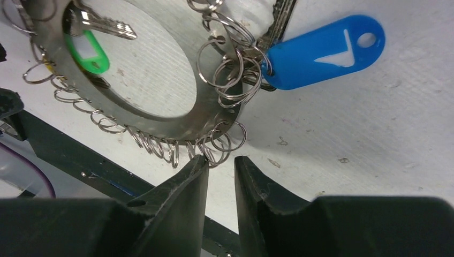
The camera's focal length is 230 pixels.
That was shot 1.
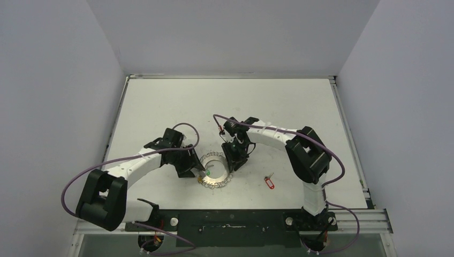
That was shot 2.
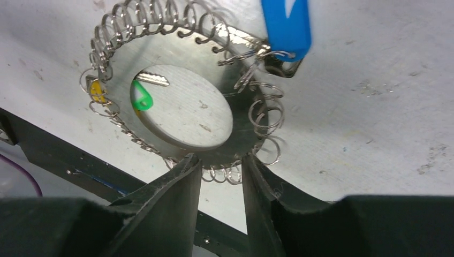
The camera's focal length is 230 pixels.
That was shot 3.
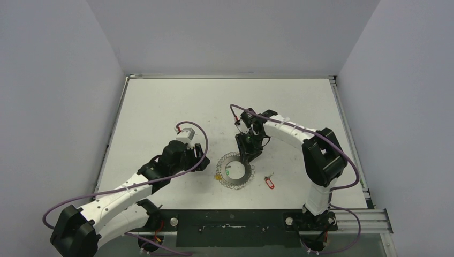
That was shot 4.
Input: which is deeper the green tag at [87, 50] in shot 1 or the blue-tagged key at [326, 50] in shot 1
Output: The green tag
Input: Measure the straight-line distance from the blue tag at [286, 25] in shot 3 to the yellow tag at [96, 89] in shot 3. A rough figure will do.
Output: 17 cm
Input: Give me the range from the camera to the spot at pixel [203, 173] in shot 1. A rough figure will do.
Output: 11 cm
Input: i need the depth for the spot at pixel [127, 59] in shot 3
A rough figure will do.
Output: 17 cm
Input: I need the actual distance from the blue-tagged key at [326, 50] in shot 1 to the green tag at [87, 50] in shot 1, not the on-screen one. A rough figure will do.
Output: 14 cm
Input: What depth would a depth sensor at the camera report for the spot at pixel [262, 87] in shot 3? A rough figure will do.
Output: 15 cm
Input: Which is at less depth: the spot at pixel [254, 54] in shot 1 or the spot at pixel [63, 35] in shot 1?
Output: The spot at pixel [254, 54] in shot 1
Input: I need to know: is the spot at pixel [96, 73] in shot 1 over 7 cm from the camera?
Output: Yes
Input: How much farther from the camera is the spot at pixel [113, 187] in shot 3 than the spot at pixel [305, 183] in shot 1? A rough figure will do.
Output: 19 cm
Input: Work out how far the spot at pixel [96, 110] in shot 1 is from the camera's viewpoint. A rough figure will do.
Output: 19 cm
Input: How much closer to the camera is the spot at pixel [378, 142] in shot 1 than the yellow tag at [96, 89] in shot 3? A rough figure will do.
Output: 8 cm
